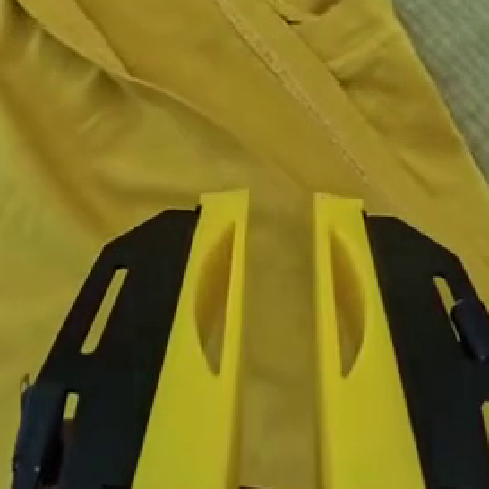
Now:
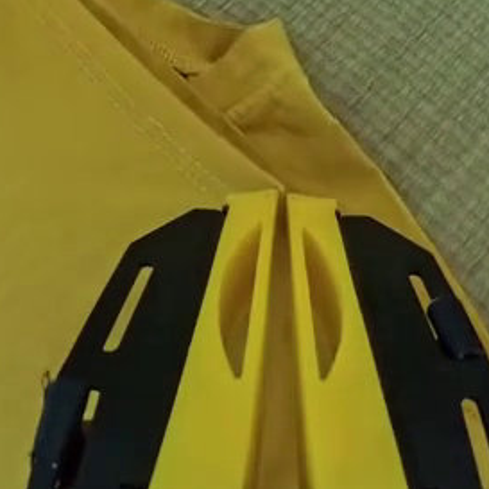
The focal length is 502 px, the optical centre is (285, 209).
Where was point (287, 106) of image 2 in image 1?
[389, 65]
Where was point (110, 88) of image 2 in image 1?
[209, 22]
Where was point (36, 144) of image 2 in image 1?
[124, 64]
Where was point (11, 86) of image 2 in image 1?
[102, 5]
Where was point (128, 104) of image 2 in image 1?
[226, 40]
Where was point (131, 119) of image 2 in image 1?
[228, 55]
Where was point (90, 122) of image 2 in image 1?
[184, 52]
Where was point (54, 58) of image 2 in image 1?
out of view
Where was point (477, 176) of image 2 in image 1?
out of view
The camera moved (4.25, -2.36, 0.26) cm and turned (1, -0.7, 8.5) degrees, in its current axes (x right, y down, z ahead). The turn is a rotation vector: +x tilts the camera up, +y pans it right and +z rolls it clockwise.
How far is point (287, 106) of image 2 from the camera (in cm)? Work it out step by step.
Match in image 1: (389, 65)
Lens distortion: small
With the camera's turn undone = (389, 65) rotated by (-1, 0.7, -8.5) degrees = (373, 60)
Disparity in x = 373 - 287 = 86 px
Pixels from centre = 373 - 285 = 88 px
Depth = (focal length × move right - pixels from centre × move ahead) / disparity = (502 × 4.25 - 88 × 0.26) / 86 = (2133.5 - 22.88) / 86 = 2110.62 / 86 = 24.5 cm
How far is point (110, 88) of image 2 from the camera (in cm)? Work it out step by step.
Match in image 1: (209, 22)
Lens distortion: too large to triangulate
Depth ≈ 25.7 cm
